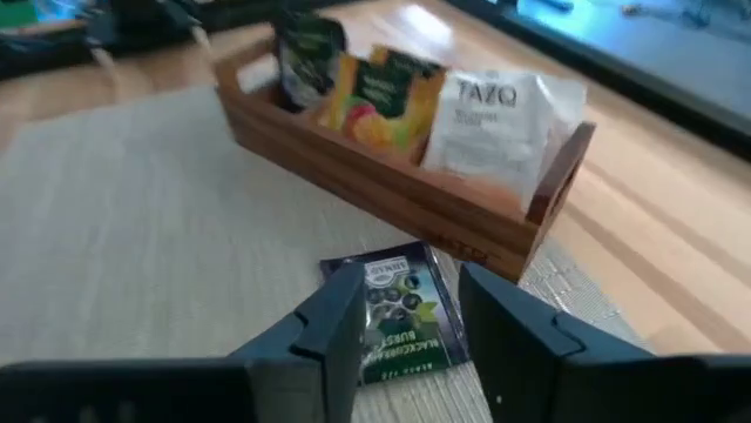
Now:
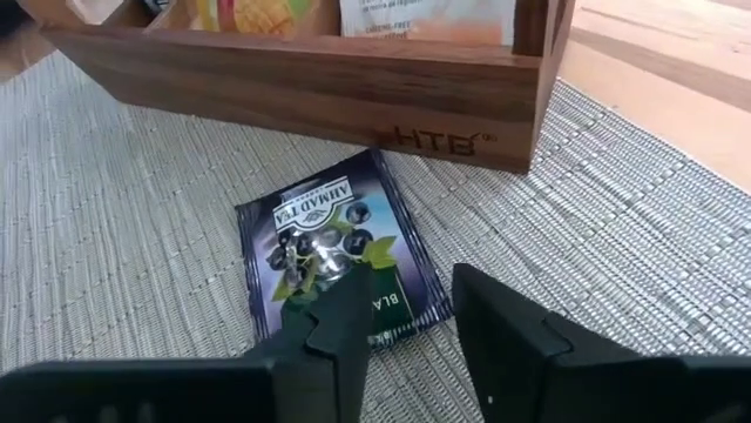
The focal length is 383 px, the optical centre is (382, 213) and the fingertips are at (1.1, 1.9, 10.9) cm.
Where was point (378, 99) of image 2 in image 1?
[434, 211]
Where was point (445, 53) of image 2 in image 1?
[485, 203]
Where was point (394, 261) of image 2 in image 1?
[436, 319]
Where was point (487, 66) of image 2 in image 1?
[508, 220]
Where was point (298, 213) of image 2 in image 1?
[369, 274]
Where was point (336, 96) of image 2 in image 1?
[412, 202]
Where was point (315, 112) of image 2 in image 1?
[392, 206]
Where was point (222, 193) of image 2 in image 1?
[308, 242]
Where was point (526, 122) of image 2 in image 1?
[522, 256]
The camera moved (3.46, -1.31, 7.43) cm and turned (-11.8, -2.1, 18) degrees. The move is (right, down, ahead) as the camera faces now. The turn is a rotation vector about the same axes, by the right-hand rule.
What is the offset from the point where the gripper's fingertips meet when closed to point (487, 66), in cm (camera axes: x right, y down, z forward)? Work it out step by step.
Same point in image 1: (508, 220)
Lens distortion: small
With the camera's turn undone = (508, 220) rotated by (11.8, 2.1, -18) degrees = (511, 97)
Parallax in y = 97 - 66 = 31 px
Pixels from centre = 97 - 213 = -116 px
Depth = (focal length * move down - pixels from centre * move ahead) / parallax = (383 * (-1.31) - (-116) * 7.43) / 31 = (-501.73 - (-861.88)) / 31 = 360.15 / 31 = 11.6 cm
Right of the camera = (x - centre x) * depth / focal length = (487 - 382) * 11.6 / 383 = 3.2 cm
Down from the camera = (y - centre y) * depth / focal length = (66 - 213) * 11.6 / 383 = -4.5 cm
Offset = (right, down, depth) - fingertips = (3.2, -4.5, 11.6) - (1.1, 1.9, 10.9) = (2.1, -6.4, 0.7) cm
Between the fingers? no
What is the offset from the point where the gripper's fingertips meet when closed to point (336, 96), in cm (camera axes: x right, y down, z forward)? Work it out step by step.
Same point in image 1: (412, 202)
Lens distortion: small
With the camera's turn undone = (412, 202) rotated by (11.8, 2.1, -18) degrees = (409, 111)
Parallax in x = 409 - 336 = 73 px
Pixels from centre = 409 - 382 = 27 px
Depth = (focal length * move right - pixels from centre * move ahead) / parallax = (383 * 3.46 - 27 * 7.43) / 73 = (1325.18 - 200.61) / 73 = 1124.57 / 73 = 15.4 cm
Right of the camera = (x - centre x) * depth / focal length = (336 - 382) * 15.4 / 383 = -1.8 cm
Down from the camera = (y - centre y) * depth / focal length = (96 - 213) * 15.4 / 383 = -4.7 cm
Offset = (right, down, depth) - fingertips = (-1.8, -4.7, 15.4) - (1.1, 1.9, 10.9) = (-2.9, -6.6, 4.5) cm
Between the fingers? no
